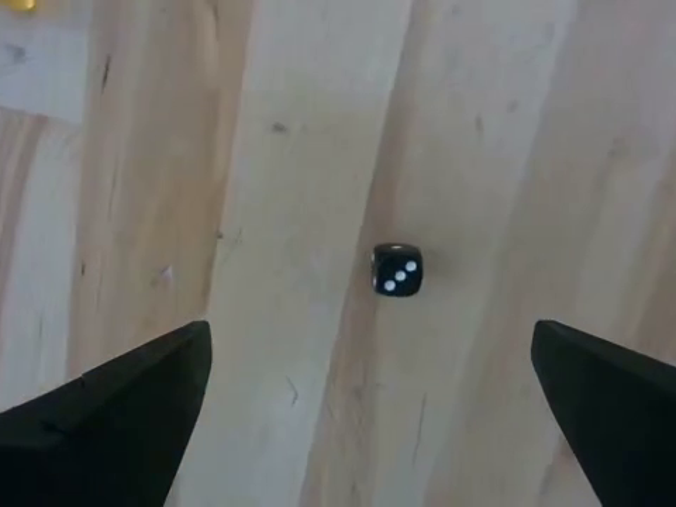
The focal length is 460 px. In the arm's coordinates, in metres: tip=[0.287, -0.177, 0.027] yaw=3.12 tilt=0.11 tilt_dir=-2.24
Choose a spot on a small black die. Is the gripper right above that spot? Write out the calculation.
Small black die: at (396, 271)
Where the gripper would land: (357, 284)
Error right in the picture ≈ 0.010 m
Error up in the picture ≈ 0.008 m
Picture right, in the arm's axes = (cos(yaw), sin(yaw)) = (cos(3.12), sin(3.12)) = (-1.000, 0.022)
Picture up, in the arm's axes = (-sin(yaw), cos(yaw)) = (-0.022, -1.000)
Move = error right × picture right + error up × picture up = 0.010 × (-1.000, 0.022) + 0.008 × (-0.022, -1.000) = (-0.010, -0.008) m
New position = tip + move = (0.287, -0.177) + (-0.010, -0.008) = (0.277, -0.185) m
Length of the move = √((-0.010)² + (-0.008)²) = 0.013 m
Lined up (within 0.02 m)? 0.013 < 0.02, so yes
